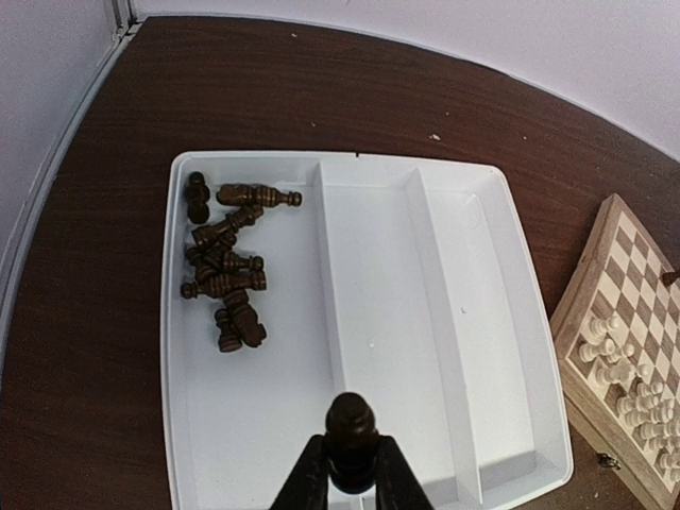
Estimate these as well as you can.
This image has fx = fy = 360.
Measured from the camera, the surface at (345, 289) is 0.26m away.
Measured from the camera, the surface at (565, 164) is 0.40m away.
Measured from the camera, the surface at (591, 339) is 0.27m away.
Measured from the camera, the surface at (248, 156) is 0.24m away.
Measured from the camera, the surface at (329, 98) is 0.34m away.
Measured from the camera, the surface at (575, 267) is 0.33m away.
